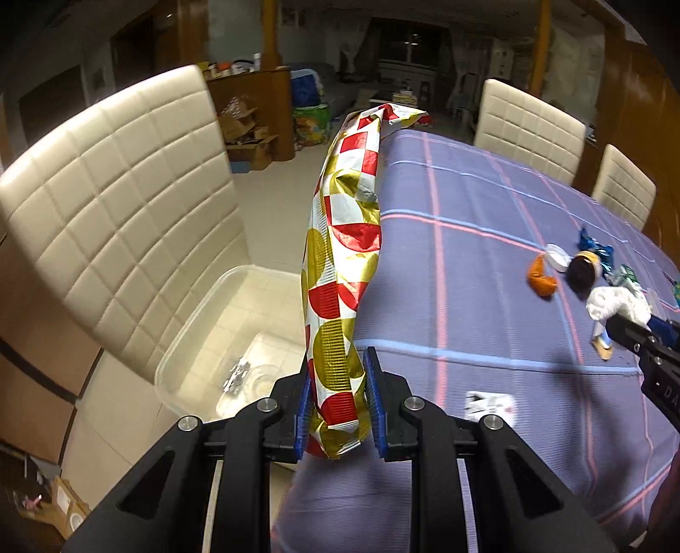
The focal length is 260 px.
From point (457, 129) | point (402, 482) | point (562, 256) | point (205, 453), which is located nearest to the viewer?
point (205, 453)

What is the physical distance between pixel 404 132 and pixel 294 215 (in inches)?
44.84

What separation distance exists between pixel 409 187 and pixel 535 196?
0.902 ft

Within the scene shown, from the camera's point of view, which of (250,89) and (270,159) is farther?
(270,159)

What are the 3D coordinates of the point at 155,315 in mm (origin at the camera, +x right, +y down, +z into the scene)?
(-305, 44, 351)

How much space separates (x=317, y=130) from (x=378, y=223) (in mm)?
2649

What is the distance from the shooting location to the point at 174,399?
27.9 centimetres

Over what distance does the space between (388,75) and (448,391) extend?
6414mm

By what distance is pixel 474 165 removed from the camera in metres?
0.414

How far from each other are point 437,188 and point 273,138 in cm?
202.8

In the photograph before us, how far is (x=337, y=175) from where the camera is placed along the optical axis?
0.099 meters

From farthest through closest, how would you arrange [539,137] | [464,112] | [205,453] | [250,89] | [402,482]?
1. [464,112]
2. [250,89]
3. [539,137]
4. [402,482]
5. [205,453]

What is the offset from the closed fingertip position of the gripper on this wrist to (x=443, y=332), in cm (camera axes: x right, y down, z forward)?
(8.0, -0.2, 5.8)

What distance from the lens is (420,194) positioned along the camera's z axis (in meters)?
0.319

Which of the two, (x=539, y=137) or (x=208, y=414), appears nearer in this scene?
(x=208, y=414)

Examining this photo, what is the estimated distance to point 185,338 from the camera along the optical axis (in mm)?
341

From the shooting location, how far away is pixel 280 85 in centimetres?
156.6

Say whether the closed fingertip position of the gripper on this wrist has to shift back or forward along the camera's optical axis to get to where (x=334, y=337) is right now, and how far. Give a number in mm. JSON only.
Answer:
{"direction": "back", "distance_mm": 41}

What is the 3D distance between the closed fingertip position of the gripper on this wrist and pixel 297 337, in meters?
0.404

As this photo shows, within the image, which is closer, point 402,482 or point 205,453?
point 205,453

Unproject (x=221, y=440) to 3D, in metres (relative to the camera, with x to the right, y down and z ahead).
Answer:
(-0.036, 0.046, 0.063)

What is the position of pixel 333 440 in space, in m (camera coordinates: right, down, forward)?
(-0.003, 0.061, 0.093)

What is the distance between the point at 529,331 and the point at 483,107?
0.722 meters

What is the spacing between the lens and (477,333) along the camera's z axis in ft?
0.616

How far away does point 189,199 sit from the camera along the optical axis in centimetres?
37.3

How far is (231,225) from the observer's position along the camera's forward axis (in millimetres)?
503

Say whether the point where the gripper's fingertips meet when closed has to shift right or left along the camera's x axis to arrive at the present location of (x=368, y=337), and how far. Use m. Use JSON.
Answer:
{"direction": "right", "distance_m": 0.021}
